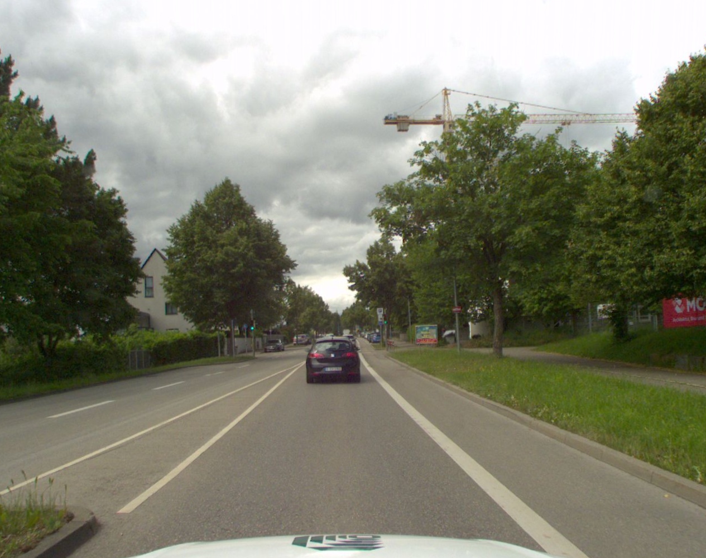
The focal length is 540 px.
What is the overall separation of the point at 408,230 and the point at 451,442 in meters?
19.5

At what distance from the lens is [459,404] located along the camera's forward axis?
11340 millimetres

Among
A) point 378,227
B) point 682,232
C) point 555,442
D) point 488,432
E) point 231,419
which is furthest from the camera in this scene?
point 378,227

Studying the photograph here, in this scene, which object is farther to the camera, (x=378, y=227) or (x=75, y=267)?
(x=75, y=267)

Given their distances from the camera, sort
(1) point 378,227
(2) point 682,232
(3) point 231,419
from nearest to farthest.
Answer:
(3) point 231,419
(2) point 682,232
(1) point 378,227

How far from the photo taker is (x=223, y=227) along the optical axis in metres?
39.1

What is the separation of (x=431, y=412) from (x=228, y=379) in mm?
10771

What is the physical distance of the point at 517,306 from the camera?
1840 inches

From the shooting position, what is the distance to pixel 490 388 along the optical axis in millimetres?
12613

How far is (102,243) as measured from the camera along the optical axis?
83.4 feet

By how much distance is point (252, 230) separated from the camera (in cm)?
3817

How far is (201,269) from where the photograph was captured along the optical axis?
39.2m

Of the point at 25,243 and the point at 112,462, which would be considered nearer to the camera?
the point at 112,462

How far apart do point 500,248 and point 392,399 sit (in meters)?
17.2

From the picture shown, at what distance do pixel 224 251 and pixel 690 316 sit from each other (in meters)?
26.0

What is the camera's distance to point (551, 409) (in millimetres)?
9218

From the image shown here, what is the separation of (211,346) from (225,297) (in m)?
14.8

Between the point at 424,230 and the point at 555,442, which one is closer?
the point at 555,442

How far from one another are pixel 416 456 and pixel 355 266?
48525 mm

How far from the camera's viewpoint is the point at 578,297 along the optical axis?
96.5 ft

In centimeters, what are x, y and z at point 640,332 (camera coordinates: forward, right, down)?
(2749, 1422, 269)

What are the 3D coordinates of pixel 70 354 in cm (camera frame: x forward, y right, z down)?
(2882, -1564, 411)

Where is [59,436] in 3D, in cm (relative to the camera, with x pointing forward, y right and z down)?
(826, -471, 248)
